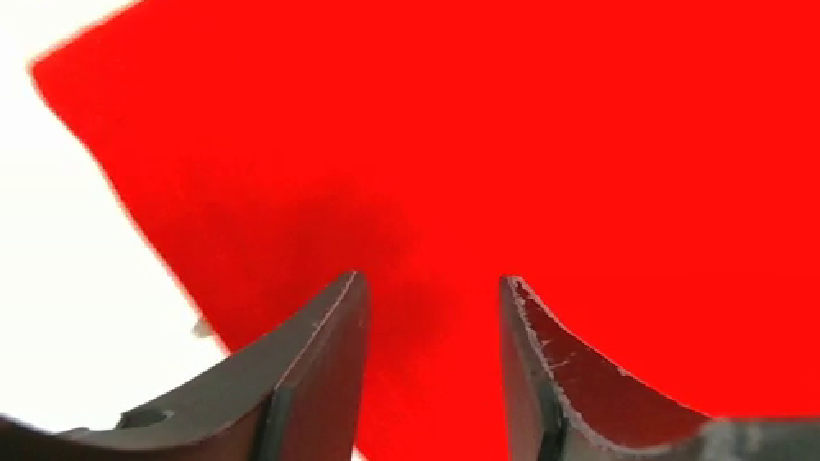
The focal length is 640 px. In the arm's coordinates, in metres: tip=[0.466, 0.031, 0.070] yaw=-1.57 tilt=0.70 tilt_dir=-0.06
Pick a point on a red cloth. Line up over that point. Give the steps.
Red cloth: pixel (625, 45)
Going straight down, the gripper lands at: (428, 239)
Error right in the picture ≈ 0.059 m
Error up in the picture ≈ 0.059 m
Picture right, in the arm's axes = (cos(yaw), sin(yaw)) = (cos(-1.57), sin(-1.57)) = (0.001, -1.000)
Picture up, in the arm's axes = (-sin(yaw), cos(yaw)) = (1.000, 0.001)
Move = error right × picture right + error up × picture up = 0.059 × (0.001, -1.000) + 0.059 × (1.000, 0.001) = (0.059, -0.059) m
Goal = tip + move = (0.466, 0.031) + (0.059, -0.059) = (0.525, -0.028) m
Length of the move = √(0.059² + (-0.059)²) = 0.083 m
Lined up to begin with (within 0.02 m)? 0.083 ≥ 0.02, so no
